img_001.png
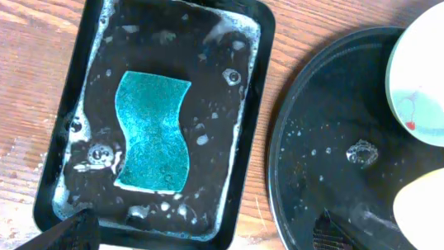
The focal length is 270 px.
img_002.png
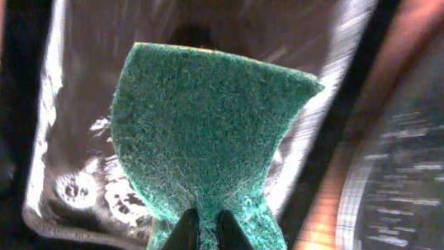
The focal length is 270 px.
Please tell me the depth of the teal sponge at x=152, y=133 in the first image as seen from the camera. Close to 28.1 centimetres.
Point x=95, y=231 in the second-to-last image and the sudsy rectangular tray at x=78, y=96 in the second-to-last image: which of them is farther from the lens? That would be the sudsy rectangular tray at x=78, y=96 in the second-to-last image.
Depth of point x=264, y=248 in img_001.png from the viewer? Roughly 31.7 centimetres.
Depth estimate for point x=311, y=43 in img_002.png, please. Its depth is about 17.5 centimetres.
